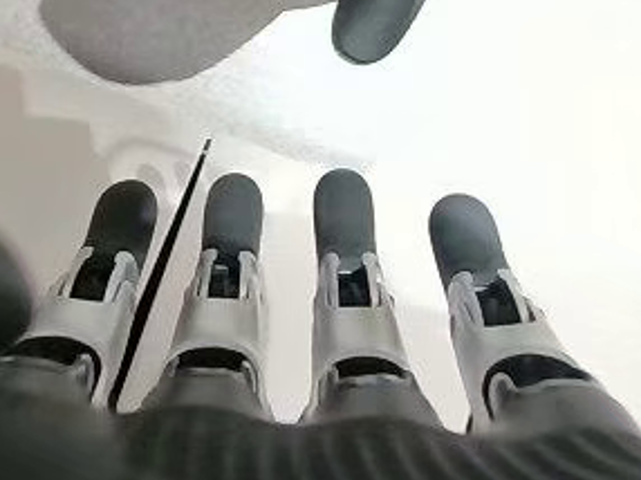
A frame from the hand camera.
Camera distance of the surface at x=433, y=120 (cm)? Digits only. 58.4
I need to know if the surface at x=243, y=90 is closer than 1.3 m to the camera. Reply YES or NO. YES
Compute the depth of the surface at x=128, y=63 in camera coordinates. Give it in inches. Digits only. 21.3
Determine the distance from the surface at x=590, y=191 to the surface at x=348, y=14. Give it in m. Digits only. 0.267
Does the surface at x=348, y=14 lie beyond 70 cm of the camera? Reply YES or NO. NO
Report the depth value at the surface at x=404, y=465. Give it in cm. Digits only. 6.7
